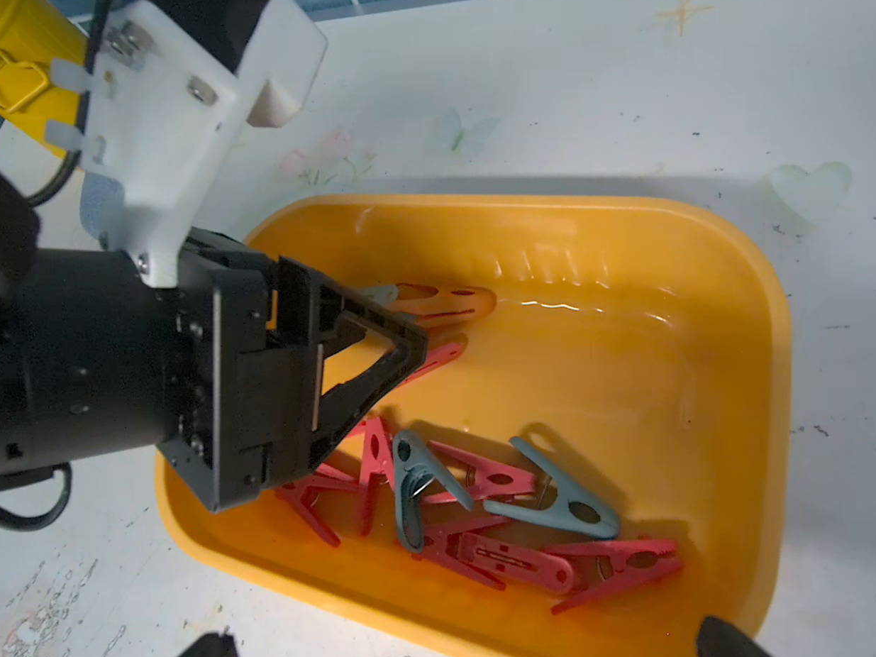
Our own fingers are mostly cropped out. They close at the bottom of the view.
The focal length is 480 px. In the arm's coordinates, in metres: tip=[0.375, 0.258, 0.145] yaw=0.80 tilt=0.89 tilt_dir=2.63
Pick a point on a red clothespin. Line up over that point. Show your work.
Red clothespin: at (525, 564)
Spot straight below the gripper: (536, 616)
Error right in the picture ≈ -0.005 m
Error up in the picture ≈ 0.018 m
Picture right, in the arm's axes = (cos(yaw), sin(yaw)) = (cos(0.80), sin(0.80)) = (0.697, 0.717)
Picture up, in the arm's axes = (-sin(yaw), cos(yaw)) = (-0.717, 0.697)
Move = error right · picture right + error up · picture up = -0.005 · (0.697, 0.717) + 0.018 · (-0.717, 0.697) = (-0.016, 0.009) m
Goal = tip + move = (0.375, 0.258) + (-0.016, 0.009) = (0.359, 0.267) m
Length of the move = √((-0.016)² + 0.009²) = 0.018 m
Lined up before the move (within 0.02 m)? 0.018 < 0.02, so yes
